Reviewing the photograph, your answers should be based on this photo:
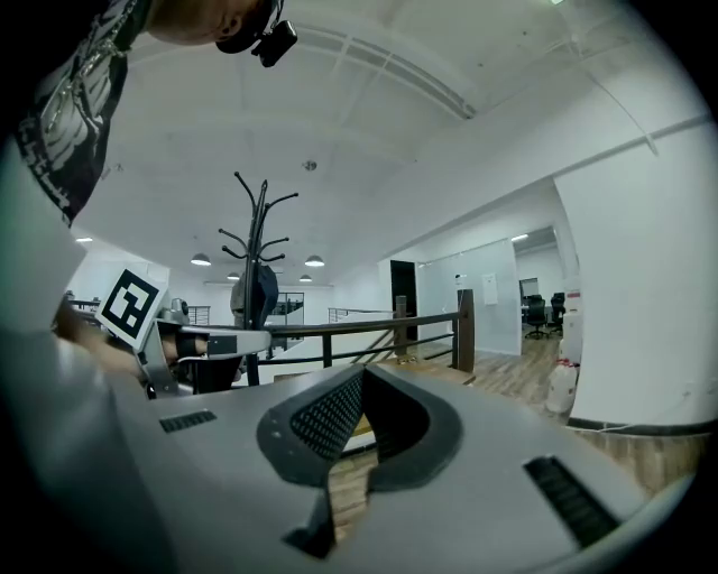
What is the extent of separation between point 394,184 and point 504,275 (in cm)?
295.4

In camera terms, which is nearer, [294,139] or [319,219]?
[294,139]

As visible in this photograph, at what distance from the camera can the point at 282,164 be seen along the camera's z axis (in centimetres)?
258.6

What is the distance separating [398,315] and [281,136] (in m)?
3.713

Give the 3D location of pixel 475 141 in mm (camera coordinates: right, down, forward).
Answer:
(1377, -1736, 1507)

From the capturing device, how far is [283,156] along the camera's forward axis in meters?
2.422

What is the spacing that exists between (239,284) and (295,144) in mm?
2821

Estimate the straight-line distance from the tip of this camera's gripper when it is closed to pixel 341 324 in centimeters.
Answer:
114.7

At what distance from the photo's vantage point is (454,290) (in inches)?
160.37

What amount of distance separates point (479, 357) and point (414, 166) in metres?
3.928

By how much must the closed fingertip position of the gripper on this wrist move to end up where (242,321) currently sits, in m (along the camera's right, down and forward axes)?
(-0.497, 0.112, 0.501)

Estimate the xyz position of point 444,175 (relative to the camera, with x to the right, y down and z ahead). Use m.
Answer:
(1.134, -1.492, 2.017)

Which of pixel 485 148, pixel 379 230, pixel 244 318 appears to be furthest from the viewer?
pixel 379 230

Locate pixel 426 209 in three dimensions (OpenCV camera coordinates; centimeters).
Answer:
(95.6, -110.5, 237.6)

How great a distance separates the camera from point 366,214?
4.188 m

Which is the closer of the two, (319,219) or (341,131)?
(341,131)

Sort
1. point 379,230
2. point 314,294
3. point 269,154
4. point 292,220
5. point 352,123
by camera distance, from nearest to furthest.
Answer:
point 352,123 → point 269,154 → point 379,230 → point 292,220 → point 314,294

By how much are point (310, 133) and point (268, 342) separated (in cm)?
310.1

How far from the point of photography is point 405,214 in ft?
9.322

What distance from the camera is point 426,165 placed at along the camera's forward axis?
2.307 m

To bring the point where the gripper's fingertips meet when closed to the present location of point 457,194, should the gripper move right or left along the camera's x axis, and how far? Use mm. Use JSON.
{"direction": "right", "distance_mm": 1202}

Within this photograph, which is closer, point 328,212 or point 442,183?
point 442,183

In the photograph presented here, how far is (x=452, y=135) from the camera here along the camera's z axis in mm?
1780

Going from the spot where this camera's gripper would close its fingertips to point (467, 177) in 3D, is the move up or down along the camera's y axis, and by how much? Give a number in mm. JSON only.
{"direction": "up", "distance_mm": 1337}

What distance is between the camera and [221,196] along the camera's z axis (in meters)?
3.004

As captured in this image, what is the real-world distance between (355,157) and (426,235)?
6.155 feet

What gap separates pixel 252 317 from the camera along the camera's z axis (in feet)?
1.946
